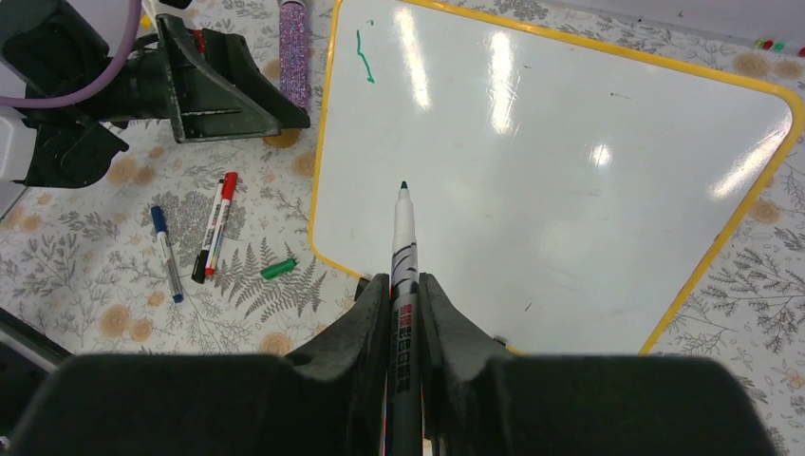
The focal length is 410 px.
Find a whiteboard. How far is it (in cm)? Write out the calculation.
Pixel: (579, 156)
Endpoints: (320, 136), (727, 237)
Span in pixels = sqrt((727 - 320)^2 + (237 - 136)^2) = 419 px
Physical span: about 34.9 cm
Distance from the camera = focal length * physical span / span in pixels = 410 * 34.9 / 419 = 34.2 cm
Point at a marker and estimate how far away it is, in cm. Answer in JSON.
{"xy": [160, 227], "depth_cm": 53.5}
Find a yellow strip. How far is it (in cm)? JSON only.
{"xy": [761, 85], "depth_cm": 25.1}
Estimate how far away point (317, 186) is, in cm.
43.2
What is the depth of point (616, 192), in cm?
31.0
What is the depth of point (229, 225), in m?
0.528
